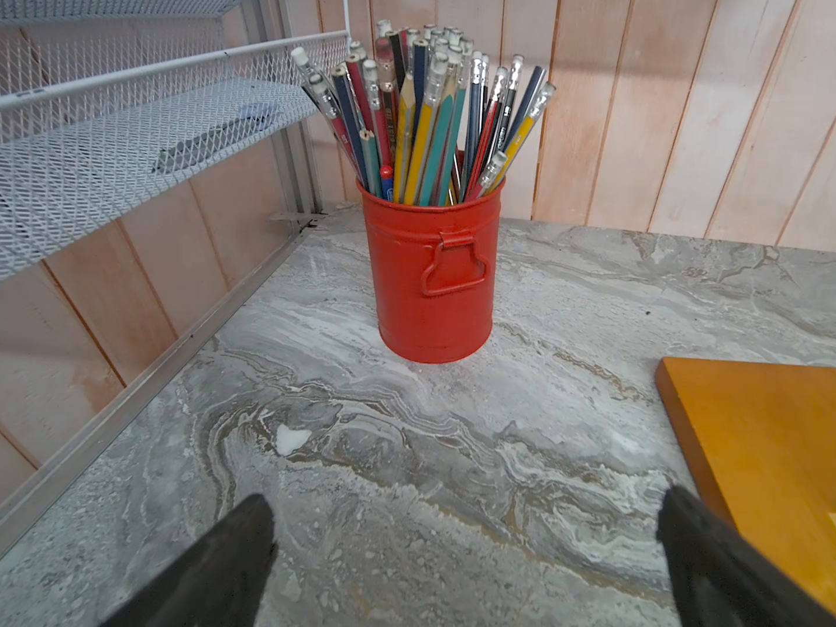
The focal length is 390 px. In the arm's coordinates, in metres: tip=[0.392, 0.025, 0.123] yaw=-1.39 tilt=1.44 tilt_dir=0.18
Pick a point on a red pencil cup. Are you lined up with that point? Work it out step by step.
Red pencil cup: pixel (431, 248)
Spot straight below the gripper: below the picture
Gap right in the picture: about -0.016 m
Gap up in the picture: about 0.154 m
Picture right, in the arm's axes = (cos(yaw), sin(yaw)) = (cos(-1.39), sin(-1.39)) = (0.180, -0.984)
Picture up, in the arm's axes = (-sin(yaw), cos(yaw)) = (0.984, 0.180)
Move = gap right * picture right + gap up * picture up = -0.016 * (0.180, -0.984) + 0.154 * (0.984, 0.180) = (0.149, 0.043) m
Target = tip + move = (0.392, 0.025) + (0.149, 0.043) = (0.541, 0.068) m
Length of the move = sqrt(0.149^2 + 0.043^2) = 0.155 m
Lined up (within 0.02 m)? 0.155 >= 0.02, so no
